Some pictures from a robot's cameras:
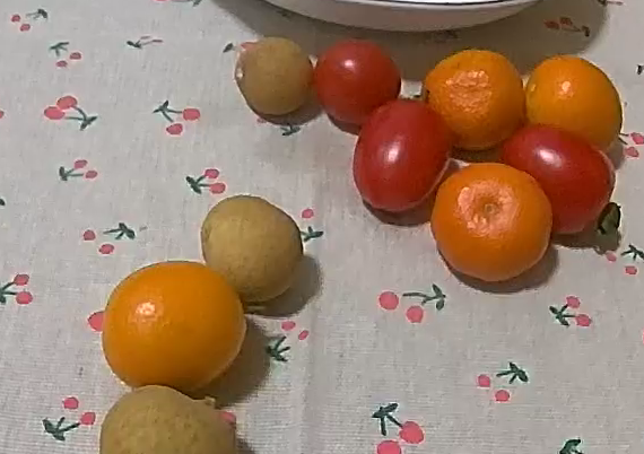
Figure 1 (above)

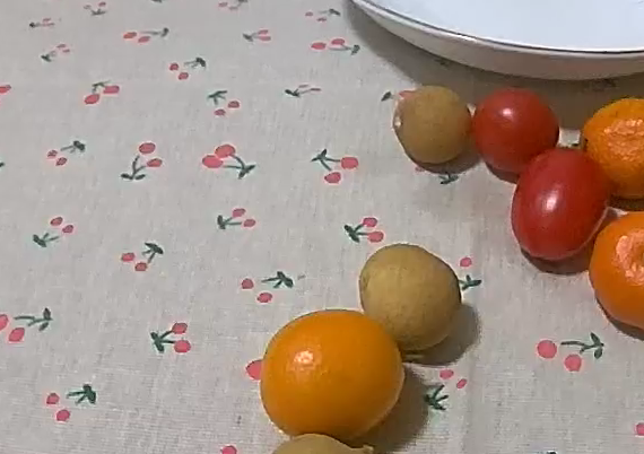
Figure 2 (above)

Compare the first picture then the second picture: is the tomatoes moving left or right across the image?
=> right
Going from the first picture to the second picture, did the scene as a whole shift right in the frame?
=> yes
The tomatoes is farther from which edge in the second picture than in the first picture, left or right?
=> left
